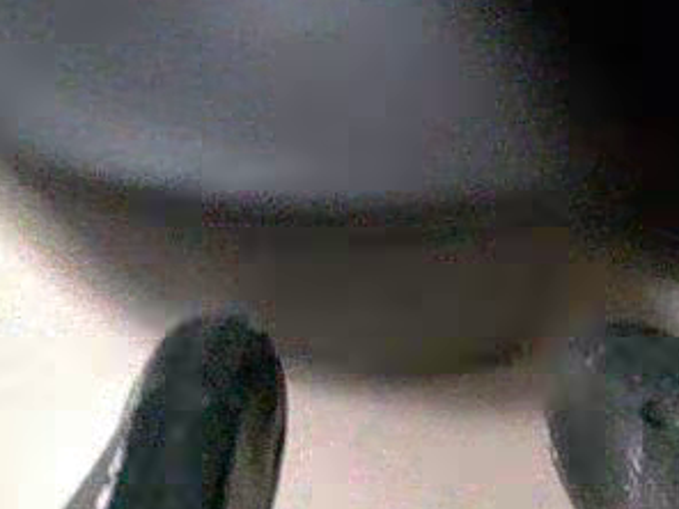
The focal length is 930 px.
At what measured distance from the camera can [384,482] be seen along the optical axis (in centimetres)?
64.7

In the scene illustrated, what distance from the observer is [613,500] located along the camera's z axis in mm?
84

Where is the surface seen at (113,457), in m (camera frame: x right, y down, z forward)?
(-0.018, 0.016, 0.073)

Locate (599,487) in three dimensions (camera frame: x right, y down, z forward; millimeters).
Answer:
(25, 22, 88)

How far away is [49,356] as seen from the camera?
0.72 m

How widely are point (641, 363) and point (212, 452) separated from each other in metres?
0.04

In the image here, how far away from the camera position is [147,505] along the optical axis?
6.5 cm

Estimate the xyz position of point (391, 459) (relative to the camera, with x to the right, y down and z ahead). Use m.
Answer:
(0.037, 0.145, 0.652)

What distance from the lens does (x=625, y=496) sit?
0.08 meters

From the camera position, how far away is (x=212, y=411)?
0.08 metres

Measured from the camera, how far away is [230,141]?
0.39 meters

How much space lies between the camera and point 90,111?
1.321ft

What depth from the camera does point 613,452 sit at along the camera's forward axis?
8.4 centimetres
